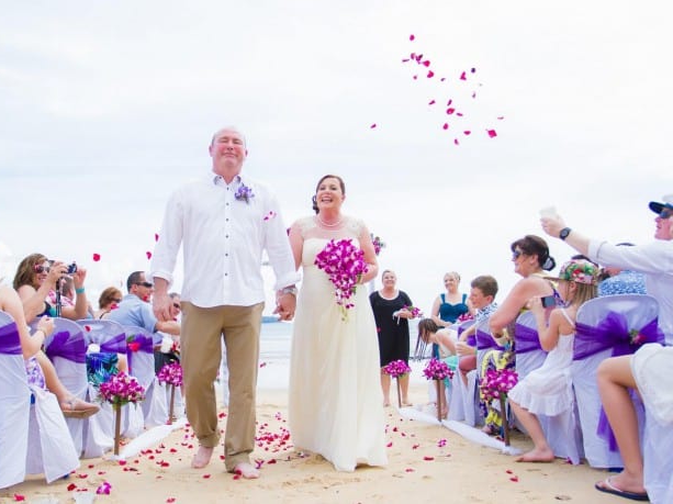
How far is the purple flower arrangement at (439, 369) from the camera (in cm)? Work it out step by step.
Edge pixels: (423, 371), (452, 371)
Physical size ≈ 30.2 cm
Size in the image = 452 - 423 = 29 px
Focal length ≈ 700 px
Distance = focal length * physical size / size in the image = 700 * 30.2 / 29 = 729.0 cm
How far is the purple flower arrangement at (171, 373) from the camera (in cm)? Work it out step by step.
Edge pixels: (156, 374), (182, 374)
Physical size ≈ 27.5 cm
Size in the image = 182 - 156 = 26 px
Distance = focal length * physical size / size in the image = 700 * 27.5 / 26 = 740.4 cm
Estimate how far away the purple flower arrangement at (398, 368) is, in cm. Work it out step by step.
Edge pixels: (382, 368), (410, 368)
Physical size ≈ 34.4 cm
Size in the image = 410 - 382 = 28 px
Distance = focal length * physical size / size in the image = 700 * 34.4 / 28 = 860.0 cm
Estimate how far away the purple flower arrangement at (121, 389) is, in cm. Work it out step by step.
Edge pixels: (98, 389), (144, 389)
Physical size ≈ 34.4 cm
Size in the image = 144 - 98 = 46 px
Distance = focal length * physical size / size in the image = 700 * 34.4 / 46 = 523.5 cm
